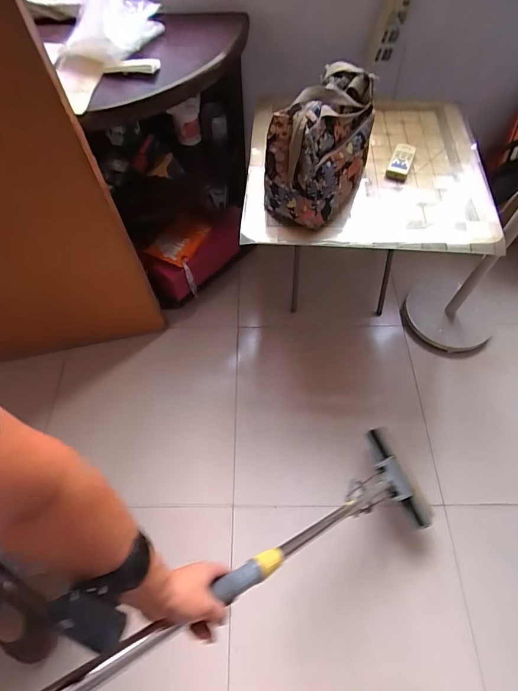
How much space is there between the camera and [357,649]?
95.2 cm

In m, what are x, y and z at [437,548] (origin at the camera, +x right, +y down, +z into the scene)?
(0.472, 0.537, 0.970)

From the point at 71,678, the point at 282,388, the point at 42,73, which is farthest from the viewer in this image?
the point at 282,388

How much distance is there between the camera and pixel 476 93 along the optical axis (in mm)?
1080

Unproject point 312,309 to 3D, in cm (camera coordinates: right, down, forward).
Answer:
(19.3, -13.1, 132.3)

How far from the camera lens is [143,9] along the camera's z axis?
2.663 feet

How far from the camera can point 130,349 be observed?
4.368 feet

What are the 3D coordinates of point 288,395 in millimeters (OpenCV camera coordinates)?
(124, 212, 1552)

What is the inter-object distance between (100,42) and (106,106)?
143 millimetres

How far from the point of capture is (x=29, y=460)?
0.836 ft

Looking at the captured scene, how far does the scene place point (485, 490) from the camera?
3.501 ft

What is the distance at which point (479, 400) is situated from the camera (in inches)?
47.59

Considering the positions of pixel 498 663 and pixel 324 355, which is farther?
pixel 324 355

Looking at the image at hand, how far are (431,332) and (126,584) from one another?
1.253 m

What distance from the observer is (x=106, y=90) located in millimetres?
769

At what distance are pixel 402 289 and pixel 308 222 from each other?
642 millimetres

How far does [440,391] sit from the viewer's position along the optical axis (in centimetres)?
127.5

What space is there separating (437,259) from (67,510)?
1.273m

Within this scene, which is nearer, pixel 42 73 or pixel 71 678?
pixel 71 678

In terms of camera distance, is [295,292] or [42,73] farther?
[295,292]

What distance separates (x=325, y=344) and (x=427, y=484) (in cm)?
57.5

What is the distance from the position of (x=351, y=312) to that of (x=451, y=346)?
0.370 meters

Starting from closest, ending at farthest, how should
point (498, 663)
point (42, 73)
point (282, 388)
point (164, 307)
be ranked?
point (42, 73) → point (498, 663) → point (164, 307) → point (282, 388)
